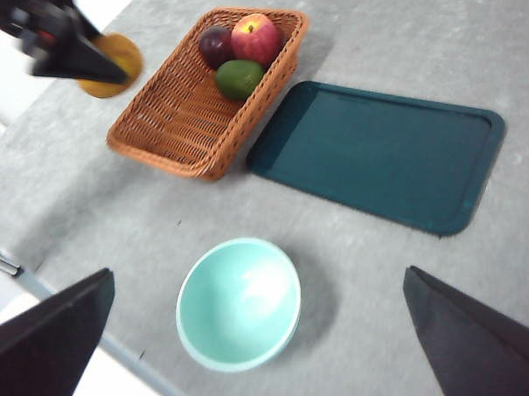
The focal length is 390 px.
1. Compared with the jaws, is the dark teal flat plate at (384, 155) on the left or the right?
The dark teal flat plate at (384, 155)? right.
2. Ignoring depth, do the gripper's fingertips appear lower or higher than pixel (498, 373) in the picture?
In the picture, the gripper's fingertips appear higher than pixel (498, 373).
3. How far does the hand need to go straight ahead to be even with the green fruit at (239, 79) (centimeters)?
I'd say 43.5 cm.
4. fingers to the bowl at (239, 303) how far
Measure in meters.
Roughly 0.307 m.
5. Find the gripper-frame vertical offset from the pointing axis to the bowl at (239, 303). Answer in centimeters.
It's 19.4 cm down in the gripper's frame.
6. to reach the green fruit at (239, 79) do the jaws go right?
No
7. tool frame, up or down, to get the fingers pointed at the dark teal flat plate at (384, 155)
Move the gripper down.
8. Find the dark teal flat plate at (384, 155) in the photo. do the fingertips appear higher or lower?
The fingertips are lower in the photo.
